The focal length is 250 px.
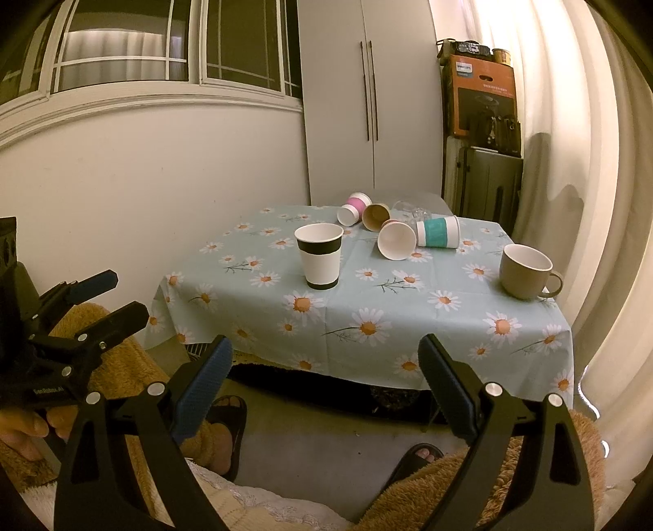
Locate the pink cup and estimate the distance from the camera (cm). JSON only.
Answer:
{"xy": [354, 209], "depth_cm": 62.3}

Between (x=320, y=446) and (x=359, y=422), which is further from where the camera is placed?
(x=359, y=422)

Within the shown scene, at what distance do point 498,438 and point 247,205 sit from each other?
1340 mm

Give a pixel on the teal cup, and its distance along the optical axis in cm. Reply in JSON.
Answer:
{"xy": [438, 231], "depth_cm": 47.4}

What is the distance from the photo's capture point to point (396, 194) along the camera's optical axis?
108.4 cm

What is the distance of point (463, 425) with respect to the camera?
6.3 cm

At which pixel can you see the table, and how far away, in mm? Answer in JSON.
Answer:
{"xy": [530, 351], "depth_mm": 272}

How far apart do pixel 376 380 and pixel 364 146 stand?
5.370 feet

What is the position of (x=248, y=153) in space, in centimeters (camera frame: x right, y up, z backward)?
(-39.1, 61.8, -116.6)

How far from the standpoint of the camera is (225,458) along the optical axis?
1.434ft

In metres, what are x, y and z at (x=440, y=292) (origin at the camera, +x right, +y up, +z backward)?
(0.188, -0.033, -0.371)

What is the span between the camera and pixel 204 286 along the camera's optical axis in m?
0.44

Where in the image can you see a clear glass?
(412, 209)

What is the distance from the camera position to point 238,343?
470 millimetres

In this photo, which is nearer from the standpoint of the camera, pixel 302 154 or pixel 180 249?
pixel 180 249

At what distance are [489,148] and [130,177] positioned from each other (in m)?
1.55

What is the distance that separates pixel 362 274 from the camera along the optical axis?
43.6cm

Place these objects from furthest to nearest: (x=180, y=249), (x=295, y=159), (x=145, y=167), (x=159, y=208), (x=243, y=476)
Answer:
(x=295, y=159) > (x=180, y=249) > (x=159, y=208) > (x=145, y=167) > (x=243, y=476)

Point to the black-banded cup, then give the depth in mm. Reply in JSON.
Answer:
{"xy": [319, 255], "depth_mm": 366}

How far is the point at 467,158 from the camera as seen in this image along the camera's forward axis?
3.513ft

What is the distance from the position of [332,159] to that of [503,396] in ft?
6.18

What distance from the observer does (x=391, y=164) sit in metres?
1.61

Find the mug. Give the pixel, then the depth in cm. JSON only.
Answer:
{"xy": [525, 271], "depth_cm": 29.4}
